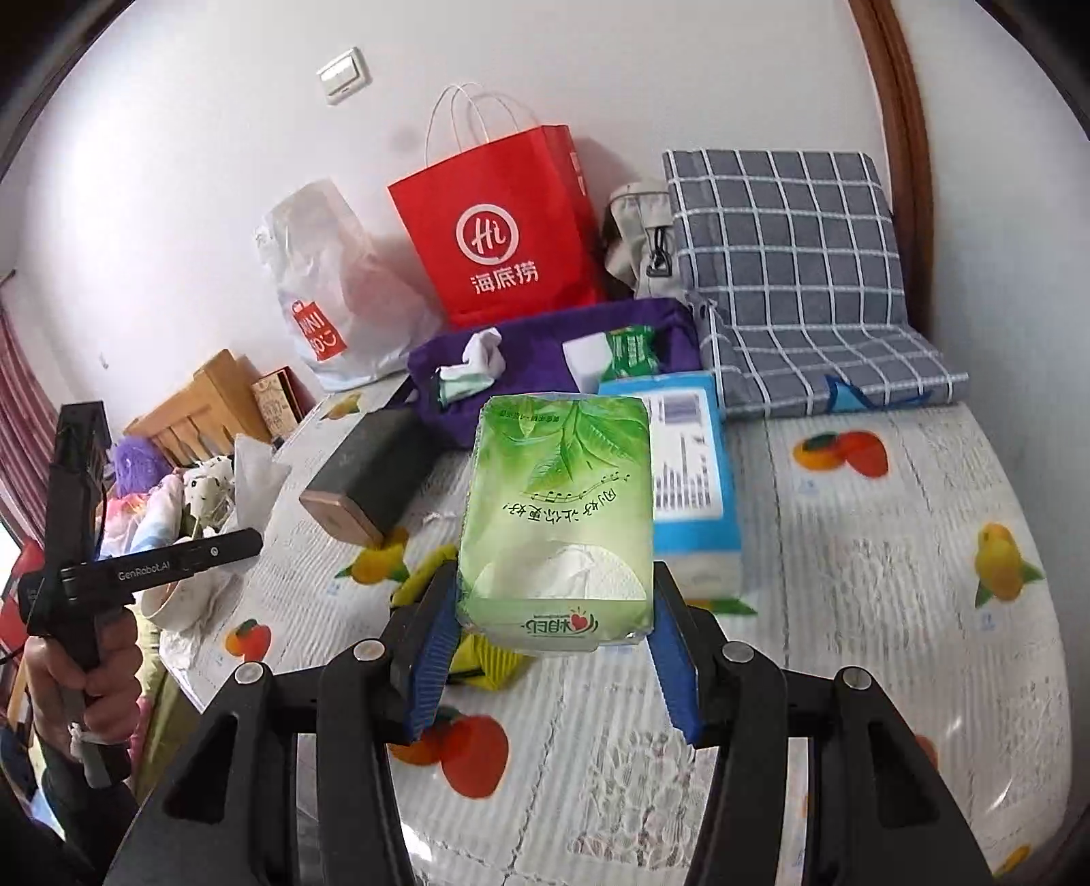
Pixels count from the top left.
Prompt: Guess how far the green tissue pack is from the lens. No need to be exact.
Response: 11 centimeters

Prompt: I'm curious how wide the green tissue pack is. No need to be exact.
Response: 5 centimeters

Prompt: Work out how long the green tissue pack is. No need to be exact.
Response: 8 centimeters

